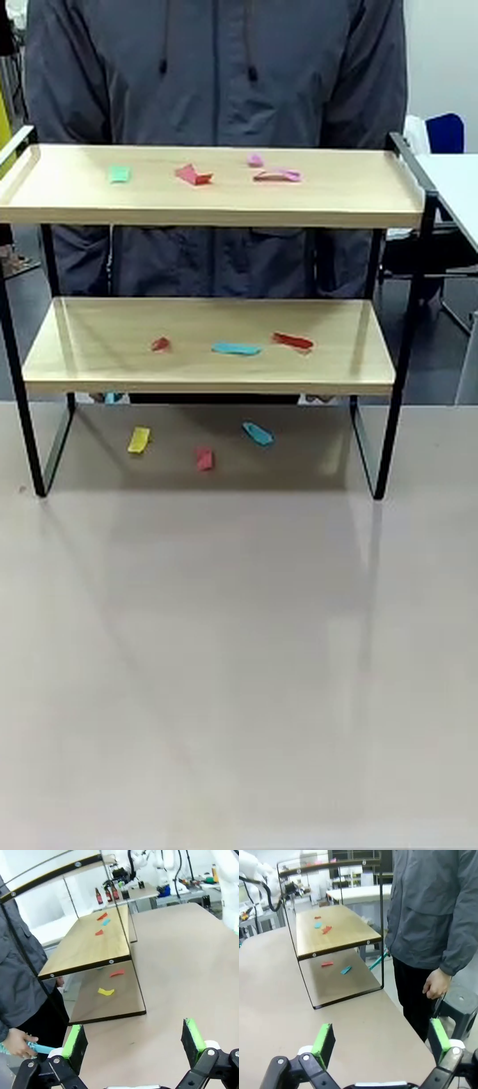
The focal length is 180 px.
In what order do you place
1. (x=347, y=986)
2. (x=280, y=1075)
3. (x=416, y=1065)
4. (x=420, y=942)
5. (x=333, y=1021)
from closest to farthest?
(x=280, y=1075) < (x=416, y=1065) < (x=333, y=1021) < (x=347, y=986) < (x=420, y=942)

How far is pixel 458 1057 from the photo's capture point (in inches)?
3.14

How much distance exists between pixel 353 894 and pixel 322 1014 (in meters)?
1.94

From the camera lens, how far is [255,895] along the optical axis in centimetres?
201.9

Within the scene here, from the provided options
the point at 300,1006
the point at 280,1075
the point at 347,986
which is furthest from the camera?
the point at 347,986

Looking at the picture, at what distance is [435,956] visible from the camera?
0.59 meters

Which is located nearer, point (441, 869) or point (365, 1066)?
point (365, 1066)

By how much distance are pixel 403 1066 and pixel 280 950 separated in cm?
72.1

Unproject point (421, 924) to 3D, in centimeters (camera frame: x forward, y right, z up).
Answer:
(55.2, 20.5, 15.0)

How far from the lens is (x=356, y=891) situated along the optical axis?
2287 mm

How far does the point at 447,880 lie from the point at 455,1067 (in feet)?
1.75

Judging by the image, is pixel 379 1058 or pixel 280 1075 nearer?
pixel 280 1075

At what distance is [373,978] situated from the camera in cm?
56.2

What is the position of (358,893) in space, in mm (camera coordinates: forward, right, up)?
(2073, -15, 926)

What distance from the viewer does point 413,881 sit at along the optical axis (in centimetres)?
51.4

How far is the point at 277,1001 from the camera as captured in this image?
0.50 metres

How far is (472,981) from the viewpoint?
1.72 meters

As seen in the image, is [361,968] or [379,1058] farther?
[361,968]

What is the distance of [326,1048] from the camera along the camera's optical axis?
4.53 inches

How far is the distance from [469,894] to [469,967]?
6.260 feet

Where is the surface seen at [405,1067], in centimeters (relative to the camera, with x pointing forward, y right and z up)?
(30.7, 8.8, -19.4)

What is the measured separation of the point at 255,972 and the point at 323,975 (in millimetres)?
311

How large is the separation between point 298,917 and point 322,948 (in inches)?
12.33
